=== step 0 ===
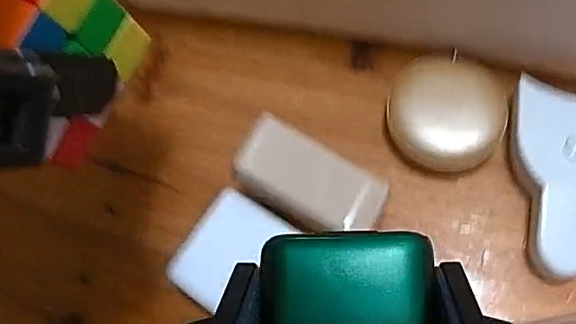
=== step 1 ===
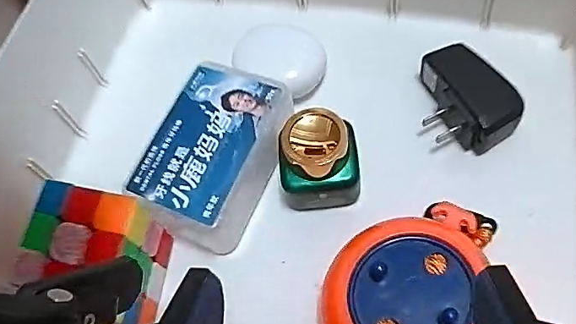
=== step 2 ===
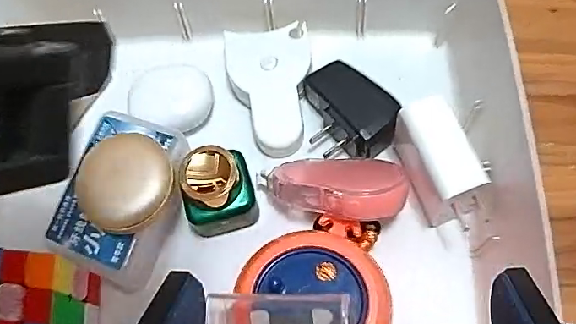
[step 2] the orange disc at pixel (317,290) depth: 233 millimeters
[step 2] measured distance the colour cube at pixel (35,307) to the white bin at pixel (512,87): 247 millimeters
